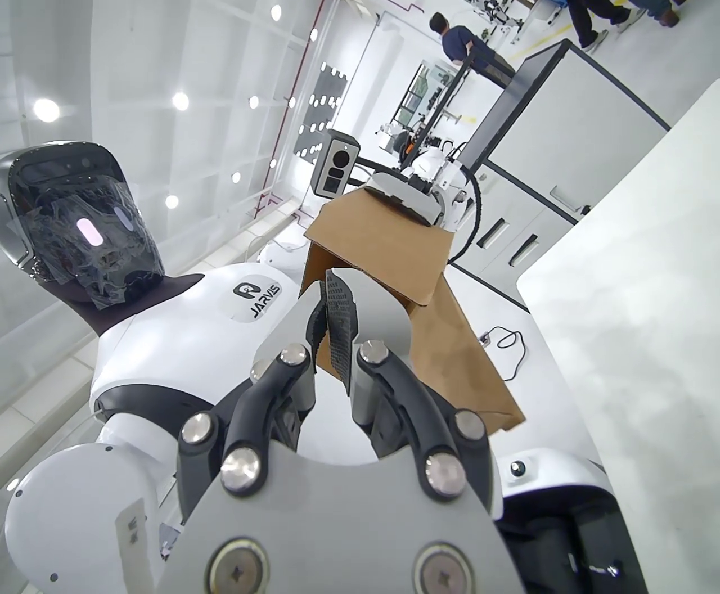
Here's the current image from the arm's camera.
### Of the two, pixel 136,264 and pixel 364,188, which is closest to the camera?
pixel 364,188

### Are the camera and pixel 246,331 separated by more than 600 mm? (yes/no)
no

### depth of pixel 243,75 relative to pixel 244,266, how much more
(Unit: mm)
approx. 4209 mm

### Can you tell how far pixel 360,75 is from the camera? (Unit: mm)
approx. 6012 mm

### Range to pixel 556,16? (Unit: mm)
approx. 3690 mm

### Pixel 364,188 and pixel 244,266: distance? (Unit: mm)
approx. 285 mm

